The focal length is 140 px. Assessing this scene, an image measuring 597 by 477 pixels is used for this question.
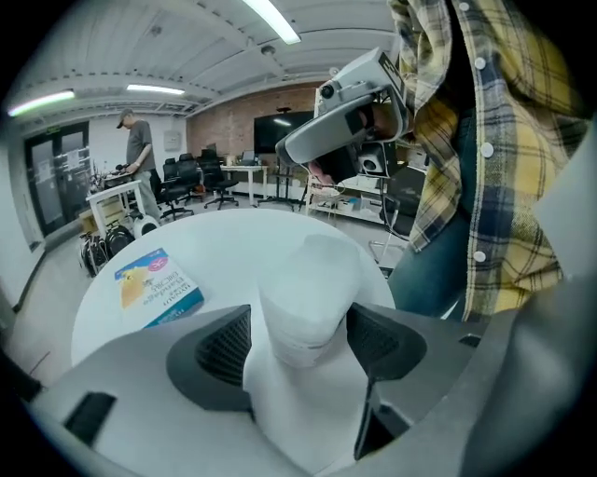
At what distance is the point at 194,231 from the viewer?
0.27 meters

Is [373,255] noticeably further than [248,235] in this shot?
Yes

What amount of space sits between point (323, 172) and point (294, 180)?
2950mm

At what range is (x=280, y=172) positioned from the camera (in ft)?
8.87

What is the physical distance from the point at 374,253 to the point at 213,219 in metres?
1.63

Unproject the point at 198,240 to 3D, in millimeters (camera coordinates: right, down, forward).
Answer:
(-208, 7, 251)

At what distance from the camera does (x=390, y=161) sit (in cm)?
15.4

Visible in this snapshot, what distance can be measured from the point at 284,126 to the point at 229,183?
144.9 centimetres

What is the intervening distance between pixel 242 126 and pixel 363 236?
3.54 meters

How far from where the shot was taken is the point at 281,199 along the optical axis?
114.99 inches

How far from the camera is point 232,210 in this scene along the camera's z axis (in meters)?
0.39

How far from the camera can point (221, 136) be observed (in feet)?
9.70

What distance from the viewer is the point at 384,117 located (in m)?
0.11

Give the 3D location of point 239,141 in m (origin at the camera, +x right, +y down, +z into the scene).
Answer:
(-1.478, -2.344, 2.862)

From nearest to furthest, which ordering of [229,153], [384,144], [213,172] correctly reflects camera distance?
[384,144]
[213,172]
[229,153]

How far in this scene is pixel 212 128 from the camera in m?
2.93

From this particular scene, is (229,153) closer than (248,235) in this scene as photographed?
No
